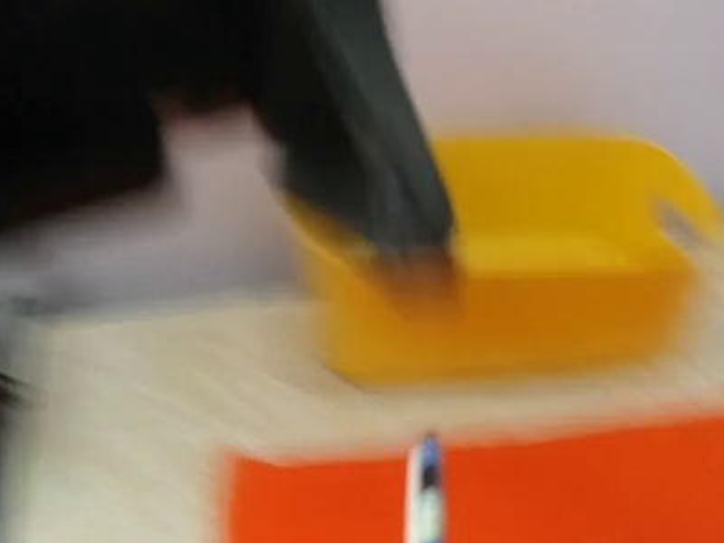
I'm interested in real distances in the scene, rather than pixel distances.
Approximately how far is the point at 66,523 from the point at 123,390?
133mm

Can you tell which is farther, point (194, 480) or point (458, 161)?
point (458, 161)

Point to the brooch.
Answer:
(422,525)

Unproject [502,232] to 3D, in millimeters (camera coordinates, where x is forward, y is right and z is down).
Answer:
(793, 121, -33)

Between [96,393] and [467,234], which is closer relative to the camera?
[96,393]

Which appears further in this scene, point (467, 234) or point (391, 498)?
point (467, 234)

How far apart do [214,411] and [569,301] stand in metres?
0.263

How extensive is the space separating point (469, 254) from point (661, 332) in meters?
0.206

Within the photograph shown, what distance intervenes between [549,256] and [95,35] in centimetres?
67.3

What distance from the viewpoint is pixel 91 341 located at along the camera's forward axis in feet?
2.385

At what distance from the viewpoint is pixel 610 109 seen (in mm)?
790

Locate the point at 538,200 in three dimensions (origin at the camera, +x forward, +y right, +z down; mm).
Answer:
(784, 152, -61)

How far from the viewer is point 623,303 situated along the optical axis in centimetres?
61.5

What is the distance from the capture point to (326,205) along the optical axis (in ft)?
0.567

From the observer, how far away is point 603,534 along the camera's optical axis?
0.555 m

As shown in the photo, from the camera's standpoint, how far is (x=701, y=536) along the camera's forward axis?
54.8 cm

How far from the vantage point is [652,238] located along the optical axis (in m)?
0.777

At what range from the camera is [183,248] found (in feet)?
2.515
